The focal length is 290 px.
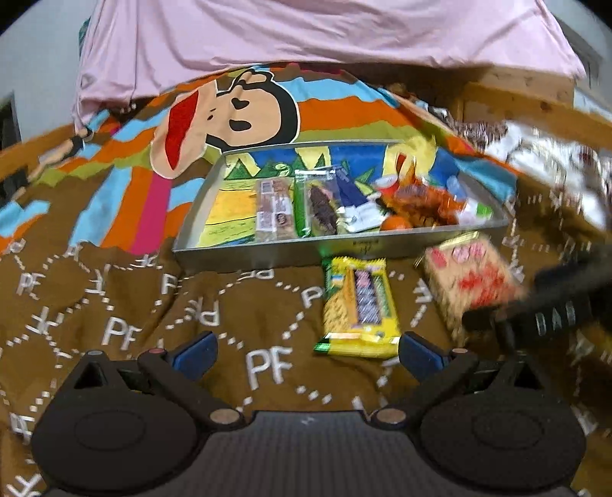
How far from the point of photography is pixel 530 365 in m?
0.070

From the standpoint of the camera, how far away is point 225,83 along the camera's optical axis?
53.3cm

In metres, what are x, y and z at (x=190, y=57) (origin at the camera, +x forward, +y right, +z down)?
(0.574, -0.325, -0.572)

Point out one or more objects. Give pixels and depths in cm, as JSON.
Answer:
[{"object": "shallow metal tray", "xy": [290, 250], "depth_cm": 25.6}, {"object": "cartoon monkey blanket", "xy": [229, 111], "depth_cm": 48.4}, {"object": "yellow cracker pack", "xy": [357, 306], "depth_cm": 19.5}, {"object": "pink sheet", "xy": [306, 34], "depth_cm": 54.2}]

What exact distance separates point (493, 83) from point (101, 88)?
103.9 cm

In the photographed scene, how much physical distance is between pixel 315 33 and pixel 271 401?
77.0 centimetres

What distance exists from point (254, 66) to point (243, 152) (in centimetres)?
33.4

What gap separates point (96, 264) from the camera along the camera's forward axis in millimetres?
226

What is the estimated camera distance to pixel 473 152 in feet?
1.299

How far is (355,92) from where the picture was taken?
1.754ft

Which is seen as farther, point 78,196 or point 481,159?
point 481,159

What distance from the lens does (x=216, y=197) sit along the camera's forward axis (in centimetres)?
38.1

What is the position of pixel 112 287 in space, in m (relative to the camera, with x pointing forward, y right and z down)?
(0.205, -0.172, 0.019)

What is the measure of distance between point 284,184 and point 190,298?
0.187 metres

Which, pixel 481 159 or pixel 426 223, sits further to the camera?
pixel 481 159

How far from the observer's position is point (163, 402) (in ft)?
0.190

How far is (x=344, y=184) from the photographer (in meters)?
0.366

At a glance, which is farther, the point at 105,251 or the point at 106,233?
the point at 106,233
